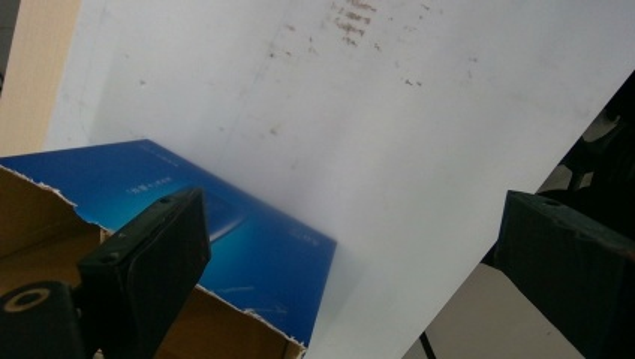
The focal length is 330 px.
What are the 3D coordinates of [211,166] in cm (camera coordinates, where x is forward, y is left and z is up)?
(36.1, 11.6, 1.4)

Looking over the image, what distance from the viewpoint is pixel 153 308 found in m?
0.070

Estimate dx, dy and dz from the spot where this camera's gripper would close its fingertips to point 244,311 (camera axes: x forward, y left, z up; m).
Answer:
(0.094, 0.056, -0.078)

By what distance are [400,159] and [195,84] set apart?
0.750ft

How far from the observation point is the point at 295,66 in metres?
0.323

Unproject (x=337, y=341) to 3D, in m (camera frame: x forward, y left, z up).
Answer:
(0.387, -0.026, -0.195)

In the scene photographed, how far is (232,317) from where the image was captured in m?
0.325

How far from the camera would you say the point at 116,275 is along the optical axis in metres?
0.059

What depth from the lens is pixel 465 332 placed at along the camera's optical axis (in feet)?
3.560

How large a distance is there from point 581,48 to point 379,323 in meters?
0.336

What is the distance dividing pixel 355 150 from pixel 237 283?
0.176 meters

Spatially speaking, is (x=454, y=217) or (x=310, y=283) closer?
(x=310, y=283)

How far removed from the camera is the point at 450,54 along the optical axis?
29.8 centimetres

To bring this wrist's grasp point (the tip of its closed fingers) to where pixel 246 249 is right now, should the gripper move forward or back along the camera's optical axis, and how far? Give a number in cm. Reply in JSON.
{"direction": "forward", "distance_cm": 15.4}

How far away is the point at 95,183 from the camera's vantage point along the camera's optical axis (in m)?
0.248

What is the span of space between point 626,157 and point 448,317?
2.547 ft

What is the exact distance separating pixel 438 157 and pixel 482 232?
9.2 cm

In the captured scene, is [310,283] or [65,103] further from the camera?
[65,103]

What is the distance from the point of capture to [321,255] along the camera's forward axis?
31.7 cm

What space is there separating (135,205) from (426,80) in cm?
27.5

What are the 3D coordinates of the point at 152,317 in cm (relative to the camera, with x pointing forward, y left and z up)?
(6.9, 3.5, -3.0)

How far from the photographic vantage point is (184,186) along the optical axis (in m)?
0.309

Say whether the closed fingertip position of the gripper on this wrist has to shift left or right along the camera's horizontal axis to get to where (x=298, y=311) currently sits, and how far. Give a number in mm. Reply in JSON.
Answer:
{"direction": "left", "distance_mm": 23}

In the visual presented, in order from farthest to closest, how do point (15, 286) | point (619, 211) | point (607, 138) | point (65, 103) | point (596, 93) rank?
1. point (607, 138)
2. point (619, 211)
3. point (65, 103)
4. point (596, 93)
5. point (15, 286)

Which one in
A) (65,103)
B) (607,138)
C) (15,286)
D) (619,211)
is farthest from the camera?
(607,138)

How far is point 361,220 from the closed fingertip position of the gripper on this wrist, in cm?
24.2

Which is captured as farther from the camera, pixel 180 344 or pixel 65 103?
pixel 65 103
